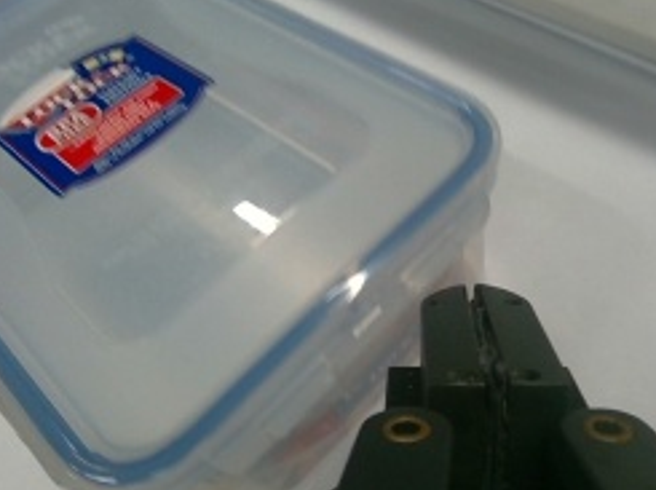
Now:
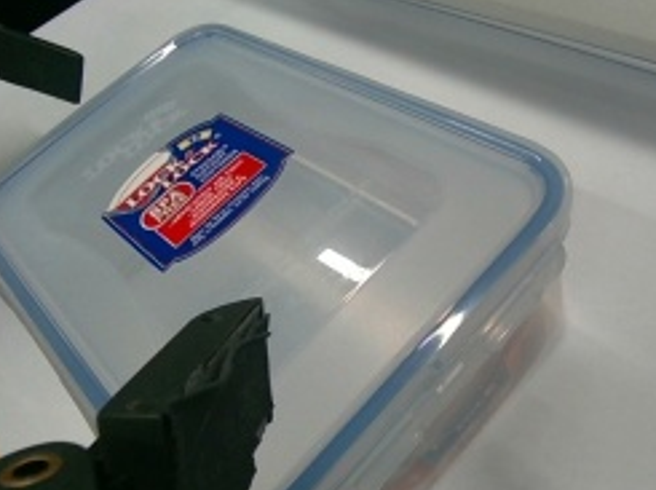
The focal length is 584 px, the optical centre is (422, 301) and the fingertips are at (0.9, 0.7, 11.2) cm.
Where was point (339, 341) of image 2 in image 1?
[249, 282]
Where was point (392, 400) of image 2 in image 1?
[305, 340]
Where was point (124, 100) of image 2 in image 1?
[23, 10]
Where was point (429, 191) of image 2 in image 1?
[353, 136]
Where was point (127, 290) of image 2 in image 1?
[16, 214]
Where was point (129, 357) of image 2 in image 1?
[16, 286]
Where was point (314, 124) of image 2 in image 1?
[237, 56]
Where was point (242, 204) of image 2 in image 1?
[155, 133]
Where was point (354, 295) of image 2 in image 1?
[266, 239]
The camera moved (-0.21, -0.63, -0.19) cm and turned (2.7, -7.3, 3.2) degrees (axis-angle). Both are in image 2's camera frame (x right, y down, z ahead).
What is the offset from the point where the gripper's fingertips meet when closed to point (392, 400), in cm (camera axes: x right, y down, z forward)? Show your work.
In image 1: (305, 340)
Lens distortion: small
Corrected for the turn = (305, 340) rotated by (-2.7, 7.3, -3.2) degrees = (384, 371)
Disparity in y = 371 - 400 = -29 px
Pixels from centre = 371 - 301 = 70 px
Depth = (focal length · move down - pixels from centre · move ahead) / disparity = (584 · (-0.63) - 70 · (-0.19)) / (-29) = (-367.92 - (-13.3)) / (-29) = -354.62 / (-29) = 12.2 cm
Right of the camera = (x - centre x) · depth / focal length = (392 - 422) · 12.2 / 584 = -0.6 cm
Down from the camera = (y - centre y) · depth / focal length = (400 - 301) · 12.2 / 584 = 2.1 cm
Offset = (right, down, depth) - fingertips = (-0.6, 2.1, 12.2) - (0.9, 0.7, 11.2) = (-1.5, 1.4, 1.0) cm
Between the fingers? maybe
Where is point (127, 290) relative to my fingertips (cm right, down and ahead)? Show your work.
In image 1: (16, 214)
Lens distortion: small
Corrected for the turn = (16, 214) rotated by (-2.7, 7.3, -3.2) degrees = (116, 266)
Disparity in y = 266 - 290 = -24 px
Pixels from centre = 266 - 301 = -35 px
Depth = (focal length · move down - pixels from centre · move ahead) / disparity = (584 · (-0.63) - (-35) · (-0.19)) / (-24) = (-367.92 - 6.65) / (-24) = -374.57 / (-24) = 15.6 cm
Right of the camera = (x - centre x) · depth / focal length = (127 - 422) · 15.6 / 584 = -7.9 cm
Down from the camera = (y - centre y) · depth / focal length = (290 - 301) · 15.6 / 584 = -0.3 cm
Offset = (right, down, depth) - fingertips = (-7.9, -0.3, 15.6) - (0.9, 0.7, 11.2) = (-8.8, -1.0, 4.4) cm
Between the fingers? no
